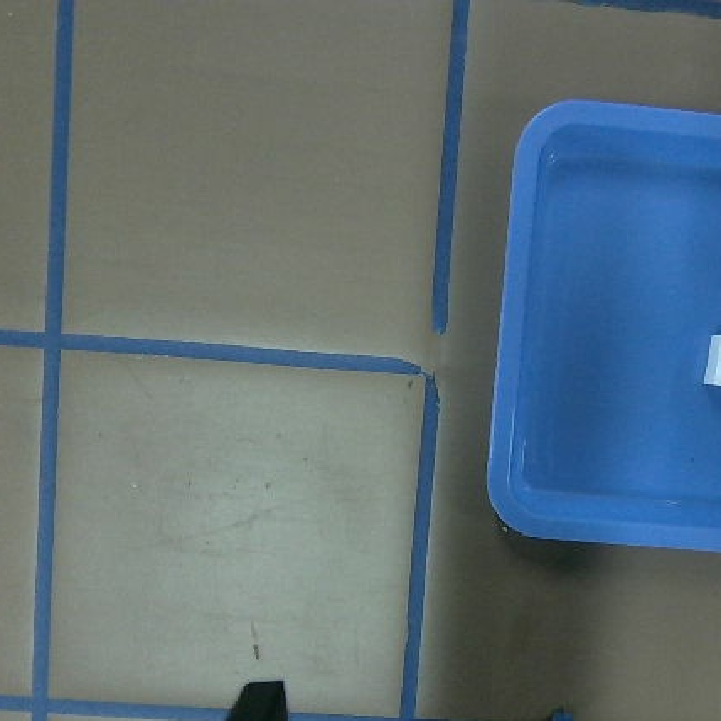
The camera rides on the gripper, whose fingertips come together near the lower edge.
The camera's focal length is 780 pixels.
I want to touch the tray at column 669, row 228. How should I move, in my own frame?
Right 11.4 cm, then up 13.3 cm, then forward 36.2 cm
